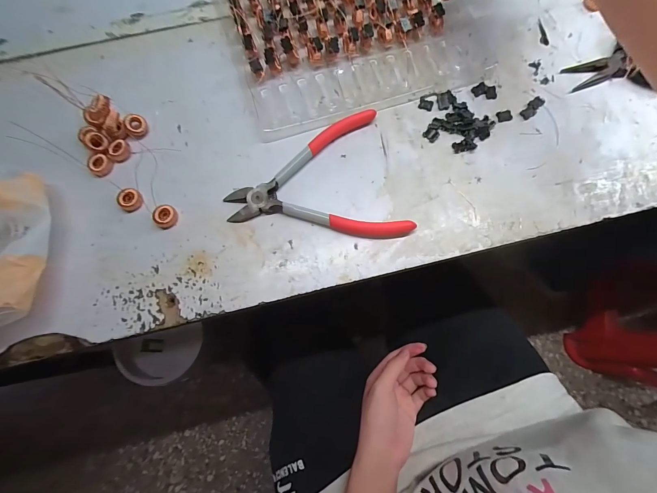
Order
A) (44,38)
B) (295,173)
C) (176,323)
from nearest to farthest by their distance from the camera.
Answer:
(176,323) → (295,173) → (44,38)

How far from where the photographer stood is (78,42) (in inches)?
12.38

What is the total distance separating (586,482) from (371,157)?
28.4cm

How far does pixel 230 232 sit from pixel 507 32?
0.333 m

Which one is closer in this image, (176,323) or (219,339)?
(176,323)

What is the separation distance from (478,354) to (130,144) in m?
0.457

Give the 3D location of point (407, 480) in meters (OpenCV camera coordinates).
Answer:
(0.090, 0.264, 0.352)

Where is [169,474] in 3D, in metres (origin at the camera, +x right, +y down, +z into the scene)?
(-0.422, 0.605, 0.827)

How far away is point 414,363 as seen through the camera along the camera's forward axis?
1.333 feet

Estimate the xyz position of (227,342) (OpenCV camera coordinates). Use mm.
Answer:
(-310, 295, 960)

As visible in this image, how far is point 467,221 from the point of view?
260 mm

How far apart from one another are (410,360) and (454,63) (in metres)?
0.342

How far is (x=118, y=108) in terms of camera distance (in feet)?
0.903

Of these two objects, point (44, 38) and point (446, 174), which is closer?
point (446, 174)

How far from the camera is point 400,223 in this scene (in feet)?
0.817

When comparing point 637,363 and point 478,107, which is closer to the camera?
point 478,107

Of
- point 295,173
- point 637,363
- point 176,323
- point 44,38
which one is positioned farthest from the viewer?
point 637,363

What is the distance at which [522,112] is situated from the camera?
28.7 cm

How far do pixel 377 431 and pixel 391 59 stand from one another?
387 millimetres

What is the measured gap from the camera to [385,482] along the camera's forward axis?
1.083ft

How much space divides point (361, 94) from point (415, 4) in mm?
108

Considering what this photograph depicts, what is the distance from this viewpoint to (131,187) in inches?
10.39

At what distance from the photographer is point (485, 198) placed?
0.266 metres
